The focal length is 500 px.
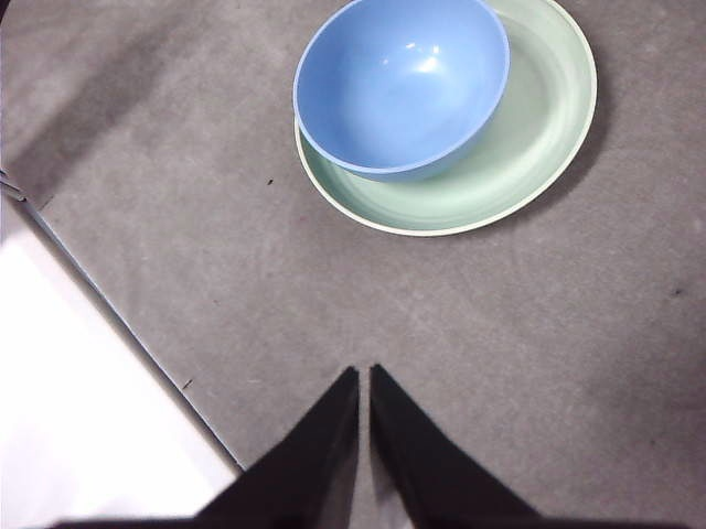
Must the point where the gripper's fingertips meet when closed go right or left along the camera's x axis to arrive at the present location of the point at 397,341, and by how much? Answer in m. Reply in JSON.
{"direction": "right", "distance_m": 0.022}

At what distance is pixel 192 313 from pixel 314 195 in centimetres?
12.2

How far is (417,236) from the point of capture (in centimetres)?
33.2

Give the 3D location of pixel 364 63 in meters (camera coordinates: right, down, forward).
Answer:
(0.002, -0.141, 0.352)

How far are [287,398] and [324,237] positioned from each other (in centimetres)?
11.1

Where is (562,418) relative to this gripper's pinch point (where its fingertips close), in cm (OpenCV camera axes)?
(11.0, 5.7, 15.4)

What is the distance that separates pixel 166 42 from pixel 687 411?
0.479m

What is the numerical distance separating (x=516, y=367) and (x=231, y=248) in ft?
0.700

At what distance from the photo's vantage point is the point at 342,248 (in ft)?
1.127

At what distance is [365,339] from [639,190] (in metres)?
0.191

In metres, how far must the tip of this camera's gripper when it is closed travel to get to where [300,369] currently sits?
0.210

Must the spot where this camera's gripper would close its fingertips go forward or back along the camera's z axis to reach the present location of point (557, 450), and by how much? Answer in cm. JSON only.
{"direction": "forward", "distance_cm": 15.0}

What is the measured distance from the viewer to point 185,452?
0.326 meters

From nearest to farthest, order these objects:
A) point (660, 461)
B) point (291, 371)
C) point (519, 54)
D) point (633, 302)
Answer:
point (660, 461)
point (633, 302)
point (291, 371)
point (519, 54)

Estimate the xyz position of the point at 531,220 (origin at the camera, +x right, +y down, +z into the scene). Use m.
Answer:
(0.107, -0.026, 0.314)

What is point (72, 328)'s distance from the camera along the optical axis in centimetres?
37.8

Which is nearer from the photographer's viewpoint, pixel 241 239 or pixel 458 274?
pixel 458 274

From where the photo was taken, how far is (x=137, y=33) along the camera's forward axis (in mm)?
459

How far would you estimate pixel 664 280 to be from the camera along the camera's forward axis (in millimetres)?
284

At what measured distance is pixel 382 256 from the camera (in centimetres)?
33.5

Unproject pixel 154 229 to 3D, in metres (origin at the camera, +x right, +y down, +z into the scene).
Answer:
(-0.161, -0.026, 0.388)

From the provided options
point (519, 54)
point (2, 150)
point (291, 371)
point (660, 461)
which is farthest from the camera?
point (2, 150)

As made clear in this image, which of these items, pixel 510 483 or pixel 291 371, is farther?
pixel 291 371

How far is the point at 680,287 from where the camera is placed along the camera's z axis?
11.05 inches

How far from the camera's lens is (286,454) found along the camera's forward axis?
0.082 meters

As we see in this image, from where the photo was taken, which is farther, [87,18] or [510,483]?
[87,18]

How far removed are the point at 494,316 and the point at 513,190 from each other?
0.080 m
